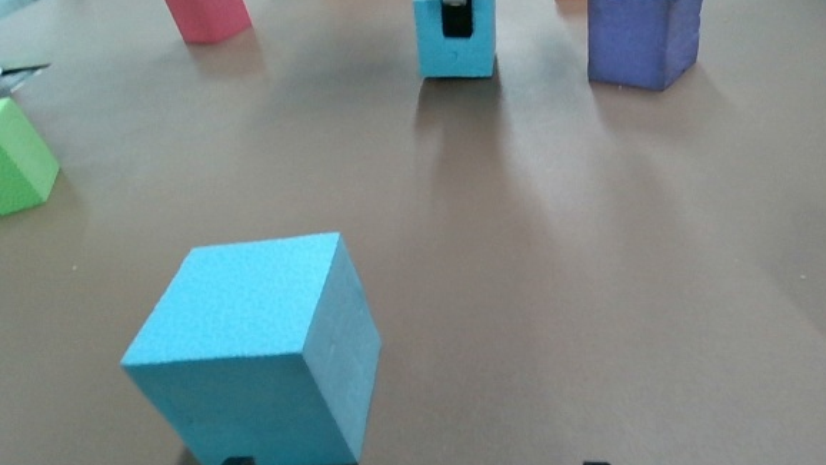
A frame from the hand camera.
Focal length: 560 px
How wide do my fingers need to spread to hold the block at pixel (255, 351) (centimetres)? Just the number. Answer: 9.5
